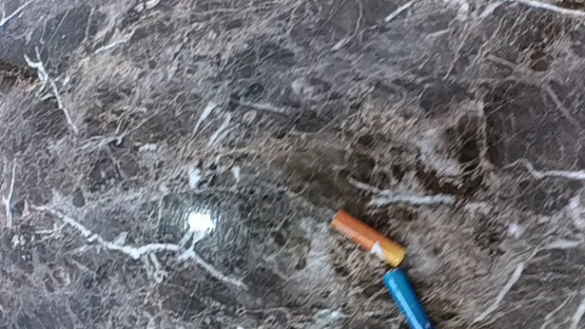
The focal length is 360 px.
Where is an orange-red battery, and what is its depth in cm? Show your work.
Position in the image: (352, 227)
Edges: (334, 216), (402, 259)
Apparent size = √((402 - 334)² + (259 - 216)²) = 80 px
True size ≈ 4.3 cm
Distance from the camera = focal length · true size / apparent size = 360 · 4.3 / 80 = 19.4 cm
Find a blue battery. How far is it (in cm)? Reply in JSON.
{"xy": [396, 282], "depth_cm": 18.8}
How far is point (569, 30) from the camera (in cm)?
18.3
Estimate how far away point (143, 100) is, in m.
0.235
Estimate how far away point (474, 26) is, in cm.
19.5
